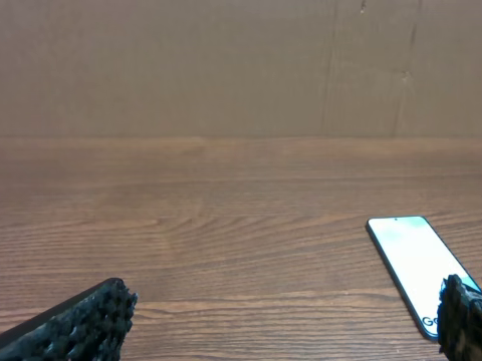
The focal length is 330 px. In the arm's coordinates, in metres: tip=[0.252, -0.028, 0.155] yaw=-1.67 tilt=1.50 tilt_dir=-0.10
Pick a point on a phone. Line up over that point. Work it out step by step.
Phone: at (416, 263)
Spot straight below the gripper: below the picture
Gap right in the picture ≈ 0.141 m
Gap up in the picture ≈ 0.183 m
Picture right, in the arm's axes = (cos(yaw), sin(yaw)) = (cos(-1.67), sin(-1.67)) = (-0.099, -0.995)
Picture up, in the arm's axes = (-sin(yaw), cos(yaw)) = (0.995, -0.099)
Move = gap right × picture right + gap up × picture up = 0.141 × (-0.099, -0.995) + 0.183 × (0.995, -0.099) = (0.168, -0.158) m
New position = tip + move = (0.252, -0.028) + (0.168, -0.158) = (0.420, -0.186) m
Length of the move = √(0.168² + (-0.158)²) = 0.231 m
Already lined up (within 0.02 m)? 0.231 ≥ 0.02, so no
